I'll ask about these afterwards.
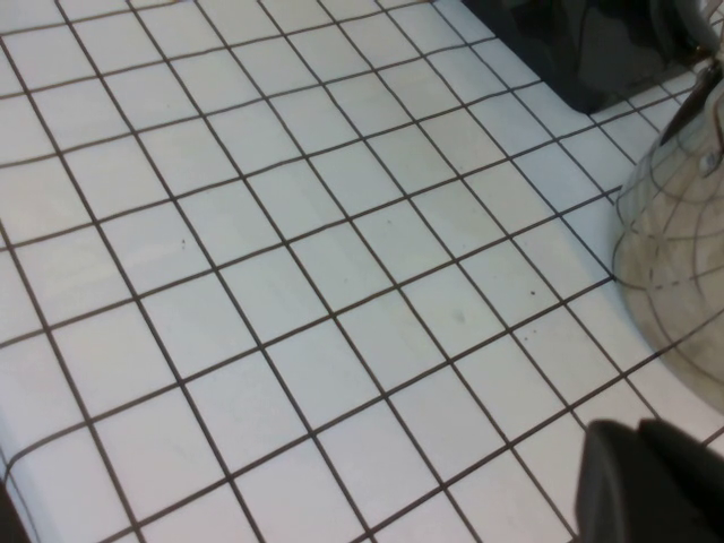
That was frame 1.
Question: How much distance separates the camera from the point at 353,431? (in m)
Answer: 0.299 m

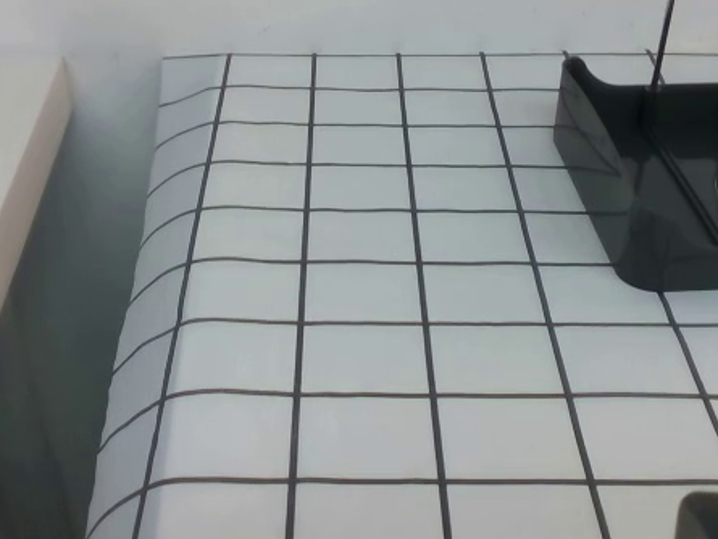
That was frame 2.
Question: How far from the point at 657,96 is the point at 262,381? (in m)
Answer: 0.298 m

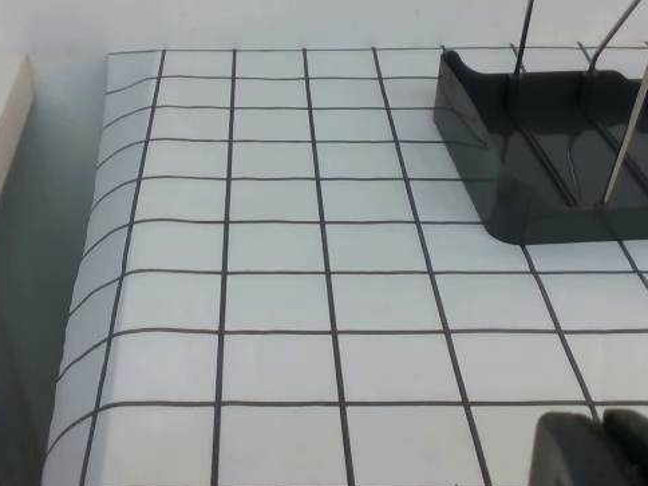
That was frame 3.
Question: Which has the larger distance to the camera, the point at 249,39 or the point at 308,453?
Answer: The point at 249,39

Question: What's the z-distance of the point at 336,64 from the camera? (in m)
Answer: 0.607 m

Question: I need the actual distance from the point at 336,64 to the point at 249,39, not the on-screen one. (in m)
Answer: 0.070 m

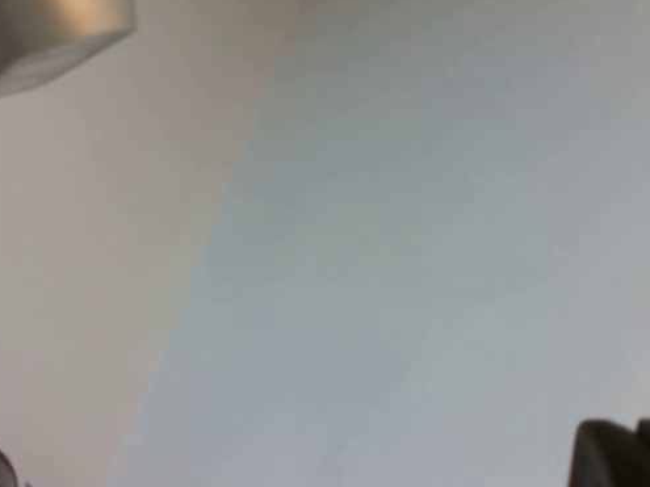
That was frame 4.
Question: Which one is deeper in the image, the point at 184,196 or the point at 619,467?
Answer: The point at 184,196

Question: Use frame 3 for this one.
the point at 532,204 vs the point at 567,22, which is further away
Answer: The point at 567,22

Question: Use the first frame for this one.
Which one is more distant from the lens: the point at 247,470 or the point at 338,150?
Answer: The point at 338,150

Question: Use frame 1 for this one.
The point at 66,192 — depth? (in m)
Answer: 0.336 m

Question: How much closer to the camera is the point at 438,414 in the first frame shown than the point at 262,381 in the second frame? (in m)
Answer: 0.077 m

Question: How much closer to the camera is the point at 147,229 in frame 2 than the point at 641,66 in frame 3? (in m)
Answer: 0.138 m

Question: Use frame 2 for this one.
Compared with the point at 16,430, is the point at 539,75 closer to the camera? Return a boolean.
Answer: True

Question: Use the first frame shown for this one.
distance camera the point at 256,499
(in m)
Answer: 0.277 m

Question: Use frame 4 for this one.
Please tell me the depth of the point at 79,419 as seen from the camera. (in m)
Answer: 1.115 m

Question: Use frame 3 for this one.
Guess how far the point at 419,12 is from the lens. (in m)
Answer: 0.617 m

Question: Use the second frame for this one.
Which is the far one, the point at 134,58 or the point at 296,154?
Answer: The point at 134,58

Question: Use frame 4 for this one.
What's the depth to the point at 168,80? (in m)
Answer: 1.179 m

